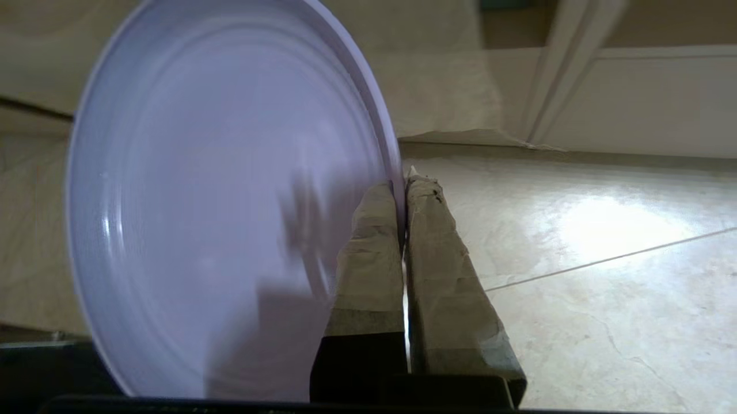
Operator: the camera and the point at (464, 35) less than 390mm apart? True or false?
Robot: true
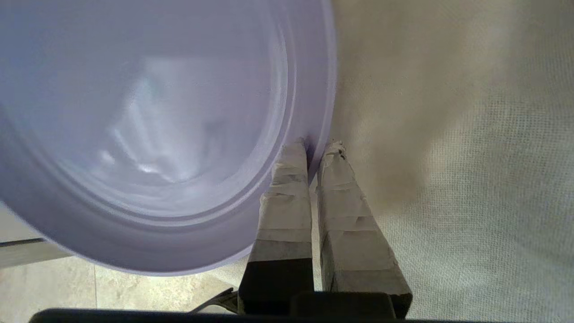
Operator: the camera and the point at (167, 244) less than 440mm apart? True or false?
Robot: true
